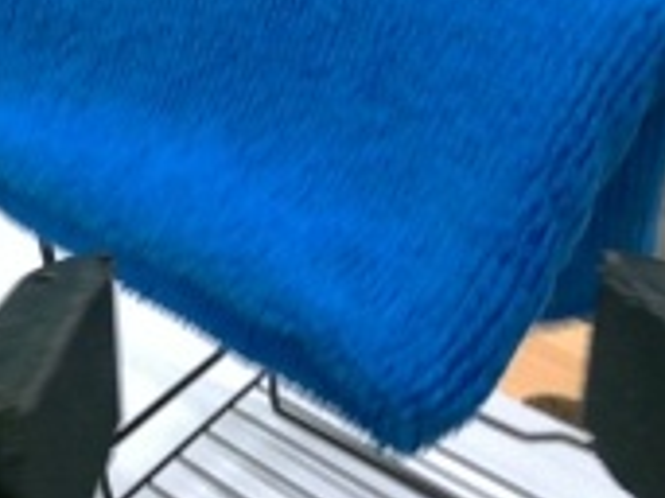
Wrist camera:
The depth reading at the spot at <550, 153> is 0.13 metres.
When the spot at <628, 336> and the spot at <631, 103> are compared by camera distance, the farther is the spot at <631, 103>.
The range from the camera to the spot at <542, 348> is 0.48 metres.
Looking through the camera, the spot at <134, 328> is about 0.47 metres away.
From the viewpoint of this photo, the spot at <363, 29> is 0.14 metres away.
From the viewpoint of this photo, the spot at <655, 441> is 0.09 metres away.
